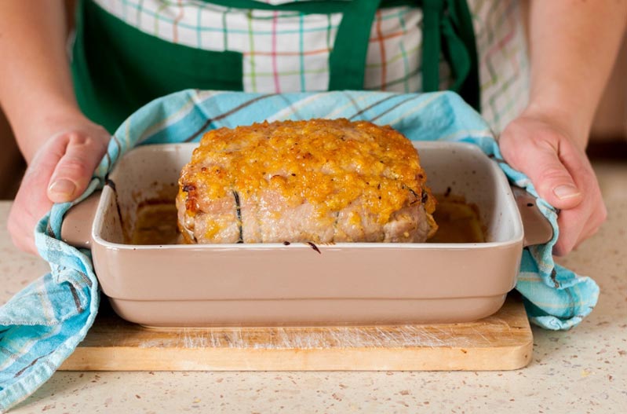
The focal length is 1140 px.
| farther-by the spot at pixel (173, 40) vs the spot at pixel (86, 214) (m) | 0.210 |
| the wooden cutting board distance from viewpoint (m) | 0.778 |
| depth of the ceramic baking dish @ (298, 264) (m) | 0.750 |
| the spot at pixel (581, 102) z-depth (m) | 0.951 |
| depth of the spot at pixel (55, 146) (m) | 0.876 |
